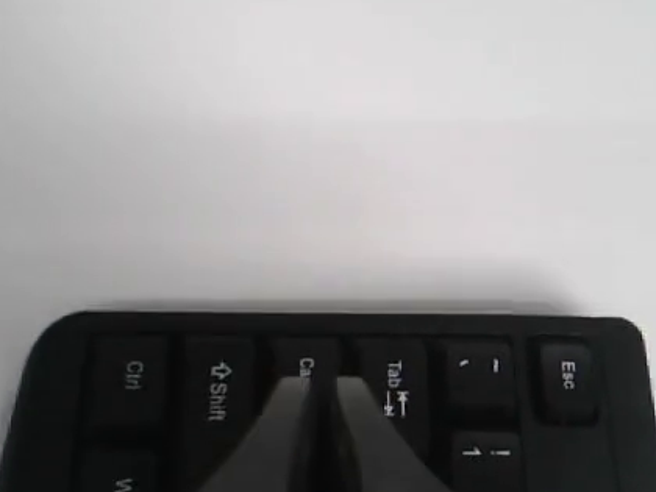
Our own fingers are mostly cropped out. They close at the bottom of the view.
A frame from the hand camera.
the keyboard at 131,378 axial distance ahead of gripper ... 1.8 inches
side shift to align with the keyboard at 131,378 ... Left by 1.6 inches
